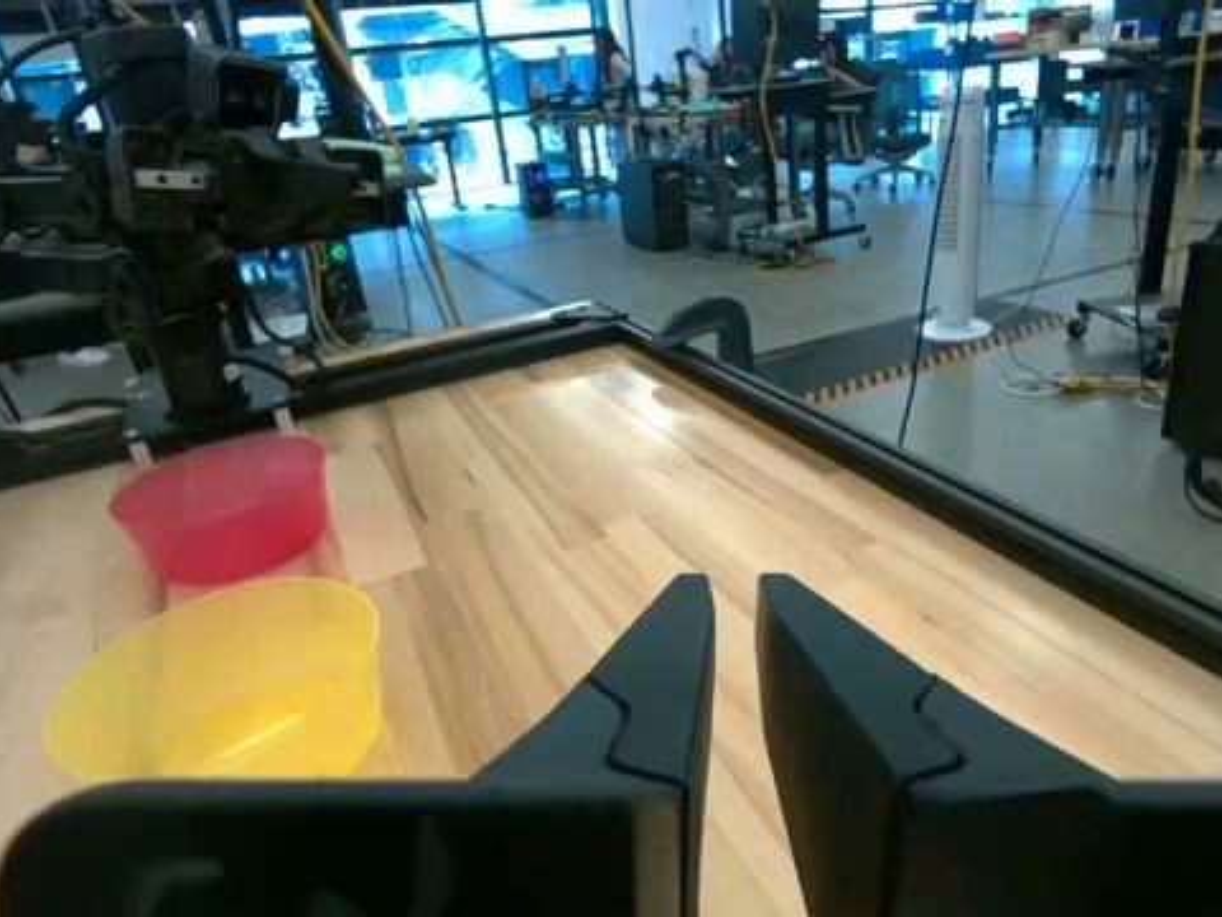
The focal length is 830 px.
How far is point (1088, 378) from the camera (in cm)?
269.4
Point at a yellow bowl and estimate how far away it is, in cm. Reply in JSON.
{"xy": [227, 691], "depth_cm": 36.8}
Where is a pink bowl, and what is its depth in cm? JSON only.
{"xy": [222, 513], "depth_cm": 45.1}
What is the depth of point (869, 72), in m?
4.347
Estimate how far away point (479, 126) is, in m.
4.967
